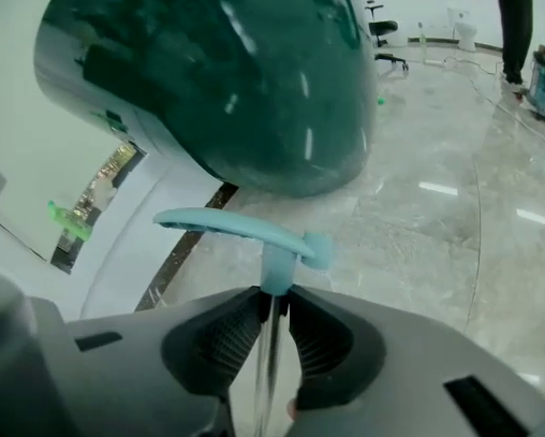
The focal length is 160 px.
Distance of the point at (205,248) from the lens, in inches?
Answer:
29.9 inches
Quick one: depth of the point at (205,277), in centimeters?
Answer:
66.0 centimeters
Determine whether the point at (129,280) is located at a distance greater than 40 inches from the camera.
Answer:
no
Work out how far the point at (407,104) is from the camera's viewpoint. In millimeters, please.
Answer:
656 millimeters
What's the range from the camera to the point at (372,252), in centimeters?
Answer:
42.1 centimeters
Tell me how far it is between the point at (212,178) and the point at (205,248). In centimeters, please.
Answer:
34.8 centimeters
